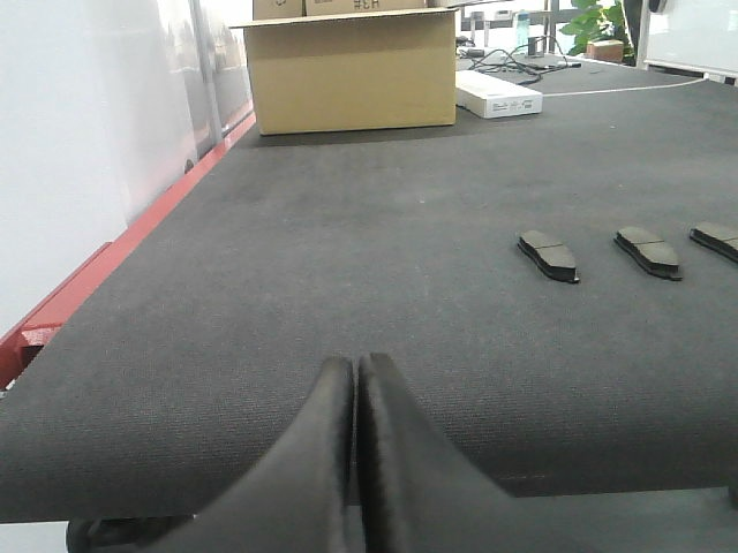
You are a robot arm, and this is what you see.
Give a pixel on a cardboard box, and its distance along the optical axis in mm. Answer: <352, 73>, 1261 millimeters
Checking: how far is the white flat box from my camera right now? (in mm) A rough figure will do. Answer in a sentence. Answer: The distance between the lens and the white flat box is 1374 millimeters.
So which is further, pixel <599, 385> or pixel <285, 328>? Answer in a sentence. Answer: Out of pixel <599, 385> and pixel <285, 328>, the one further from the camera is pixel <285, 328>.
